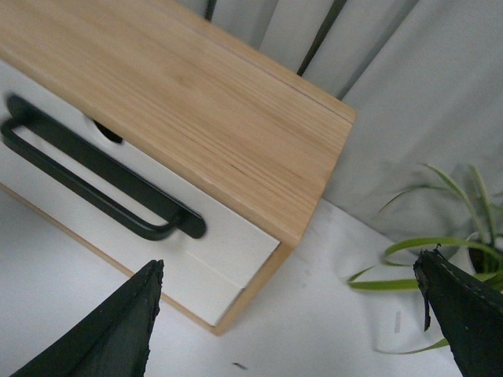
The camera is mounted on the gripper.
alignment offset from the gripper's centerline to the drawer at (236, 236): 2.0 centimetres left, 8.3 centimetres down.
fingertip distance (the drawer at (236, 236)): 14.6 centimetres.
